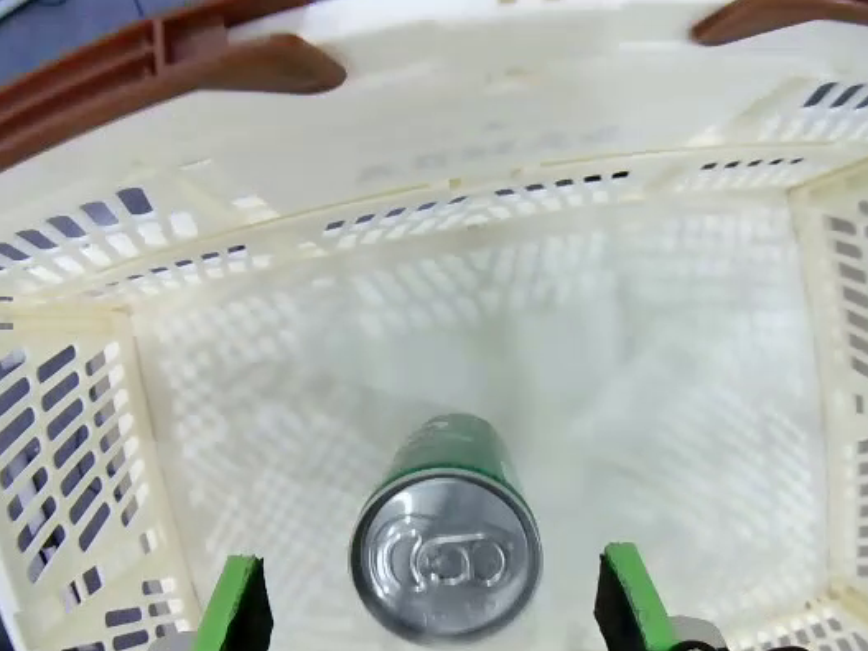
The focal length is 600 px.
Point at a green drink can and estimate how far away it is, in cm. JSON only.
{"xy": [447, 544], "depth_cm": 15.5}
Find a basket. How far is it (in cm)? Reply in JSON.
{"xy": [626, 241], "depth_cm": 27.1}
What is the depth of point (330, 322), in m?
0.279
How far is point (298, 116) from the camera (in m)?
0.107
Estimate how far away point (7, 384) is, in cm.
18.0
